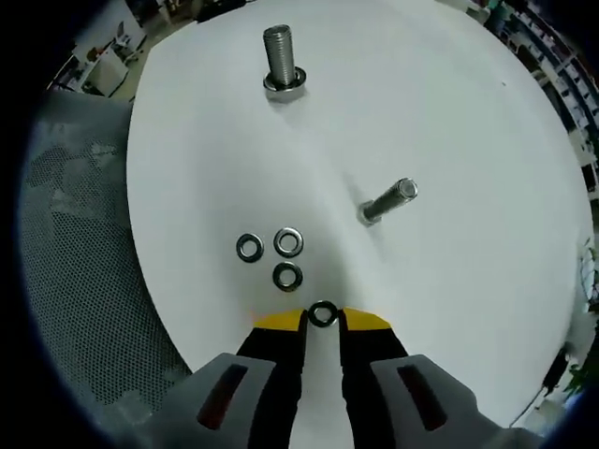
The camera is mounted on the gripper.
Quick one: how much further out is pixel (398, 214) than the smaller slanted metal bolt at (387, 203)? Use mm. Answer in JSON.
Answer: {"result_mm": 42}
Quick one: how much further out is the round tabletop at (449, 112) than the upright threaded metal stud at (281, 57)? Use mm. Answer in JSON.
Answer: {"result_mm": 44}
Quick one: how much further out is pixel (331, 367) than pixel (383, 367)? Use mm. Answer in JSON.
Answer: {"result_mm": 61}
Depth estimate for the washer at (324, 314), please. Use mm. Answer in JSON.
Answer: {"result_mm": 120}
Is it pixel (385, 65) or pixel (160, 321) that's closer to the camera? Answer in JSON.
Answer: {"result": "pixel (160, 321)"}
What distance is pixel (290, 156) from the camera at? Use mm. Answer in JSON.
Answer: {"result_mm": 135}
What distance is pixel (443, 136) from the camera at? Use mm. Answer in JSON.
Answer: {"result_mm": 140}
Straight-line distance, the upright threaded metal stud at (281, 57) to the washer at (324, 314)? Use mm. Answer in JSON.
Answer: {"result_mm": 179}
